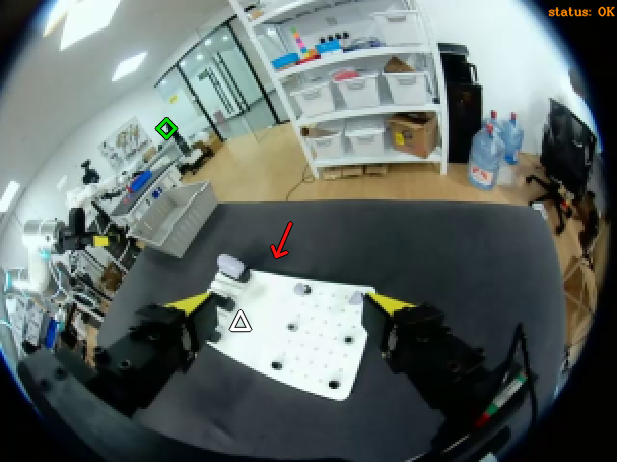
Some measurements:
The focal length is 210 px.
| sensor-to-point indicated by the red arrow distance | 0.37 m. |
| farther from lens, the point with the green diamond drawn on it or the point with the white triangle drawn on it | The point with the green diamond drawn on it. |
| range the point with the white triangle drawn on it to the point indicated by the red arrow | 0.13 m. |
